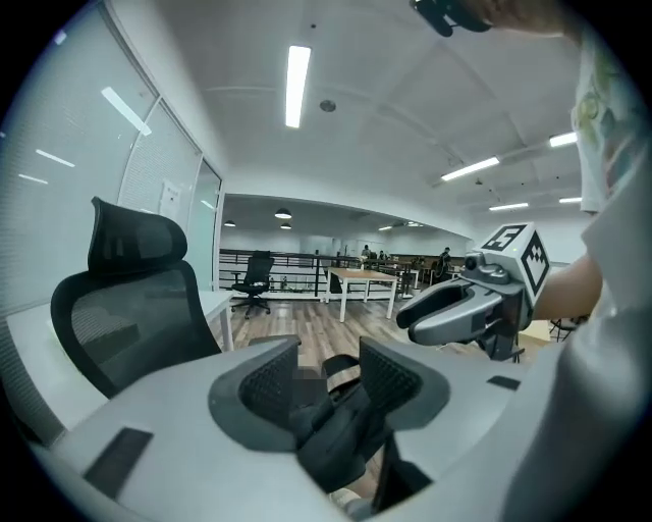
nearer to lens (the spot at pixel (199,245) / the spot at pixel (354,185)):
The spot at pixel (199,245)
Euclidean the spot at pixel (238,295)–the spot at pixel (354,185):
11.0 feet
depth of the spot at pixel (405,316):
0.6 feet
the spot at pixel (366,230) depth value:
16.2 feet
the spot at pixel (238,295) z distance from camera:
9.3 feet
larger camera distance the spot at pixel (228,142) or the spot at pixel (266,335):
The spot at pixel (228,142)
